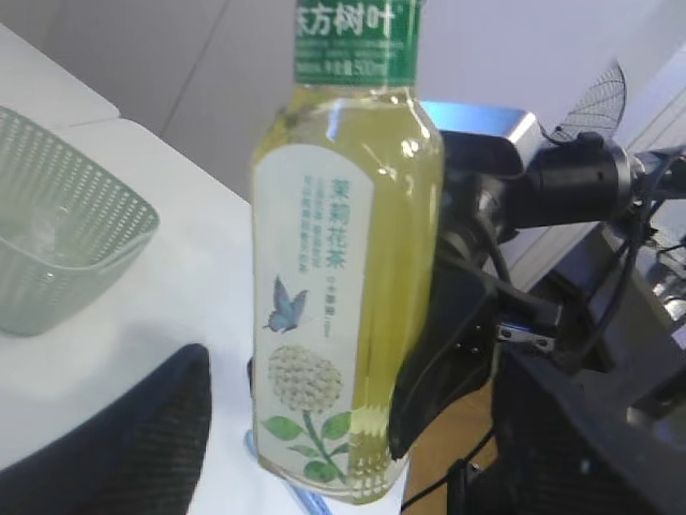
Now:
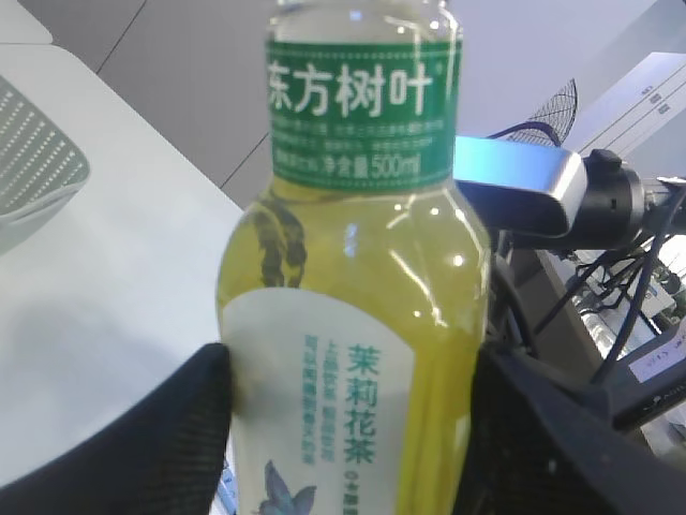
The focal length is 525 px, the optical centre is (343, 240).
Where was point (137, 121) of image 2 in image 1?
[196, 173]
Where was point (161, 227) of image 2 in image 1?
[224, 263]
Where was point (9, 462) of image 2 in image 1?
hidden
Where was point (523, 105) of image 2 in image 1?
[559, 102]
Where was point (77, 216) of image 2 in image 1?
[154, 261]
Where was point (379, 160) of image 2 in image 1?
moved
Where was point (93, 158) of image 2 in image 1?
[160, 208]
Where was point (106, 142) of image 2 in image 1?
[172, 195]
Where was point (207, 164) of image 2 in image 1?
hidden
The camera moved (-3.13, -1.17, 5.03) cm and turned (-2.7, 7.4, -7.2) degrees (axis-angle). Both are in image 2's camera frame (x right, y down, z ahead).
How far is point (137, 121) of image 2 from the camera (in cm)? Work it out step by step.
Same point in image 1: (196, 173)
Lens distortion: small
Without the rotation = (196, 173) rotated by (2.7, -7.4, 7.2) degrees = (130, 121)
Disparity in x = 130 - 137 = -7 px, too small to triangulate
Depth by eye ~ 72.1 cm
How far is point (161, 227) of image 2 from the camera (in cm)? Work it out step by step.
Same point in image 1: (224, 263)
Lens distortion: small
Without the rotation = (224, 263) rotated by (2.7, -7.4, 7.2) degrees = (150, 219)
Disparity in x = 150 - 161 = -11 px
Pixels from centre = 150 - 343 = -193 px
Depth = (focal length * move right - pixels from centre * move ahead) / disparity = (525 * (-3.13) - (-193) * 5.03) / (-11) = (-1643.25 - (-970.79)) / (-11) = -672.46 / (-11) = 61.1 cm
